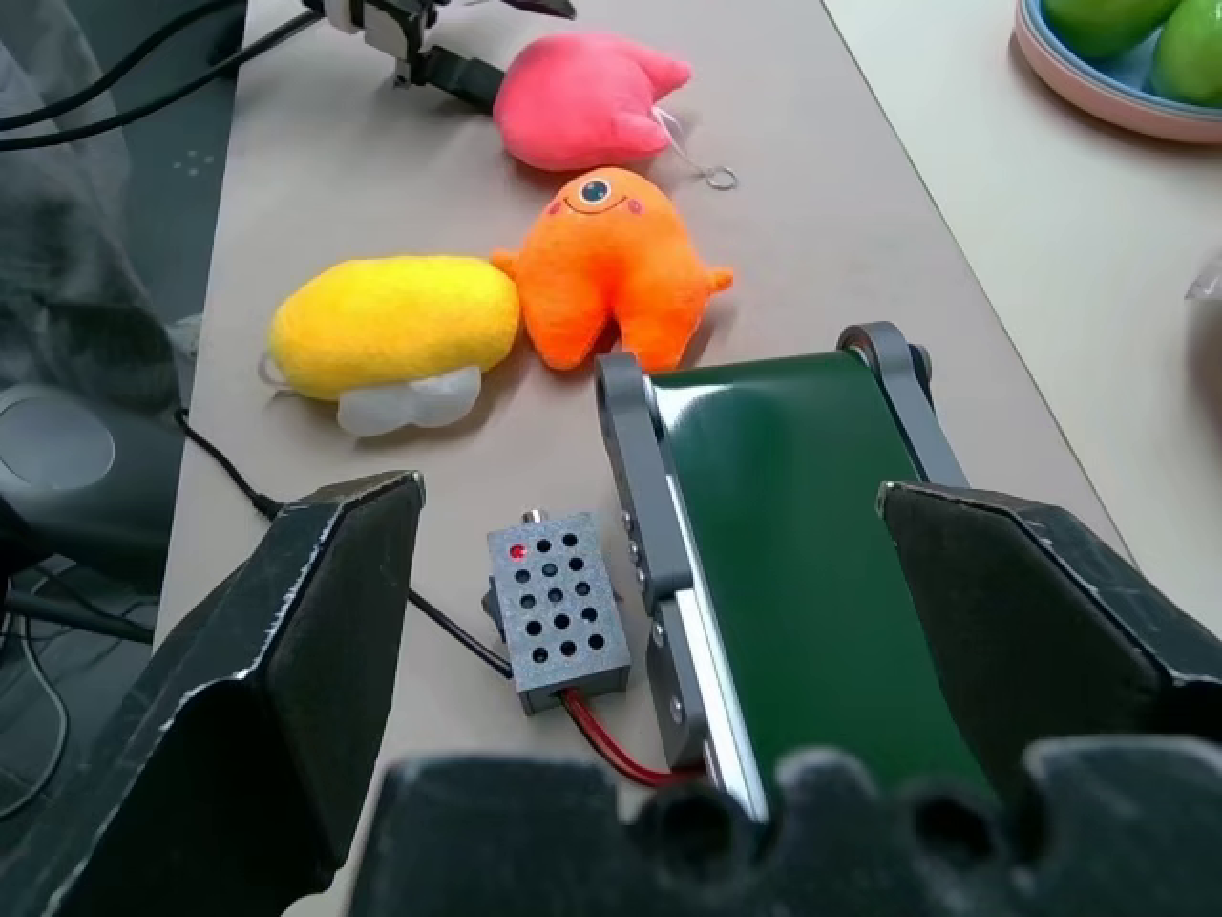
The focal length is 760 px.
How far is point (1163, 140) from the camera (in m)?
0.443
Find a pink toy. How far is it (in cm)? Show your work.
Location: (579, 96)
Edges: (505, 79), (665, 130)
Span in pixels = sqrt((665 - 505)^2 + (130 - 79)^2) = 168 px
Real span ≈ 8.7 cm
Depth = focal length * real span / span in pixels = 760 * 8.7 / 168 = 39.4 cm
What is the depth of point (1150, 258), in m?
0.393
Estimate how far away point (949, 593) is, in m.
0.086
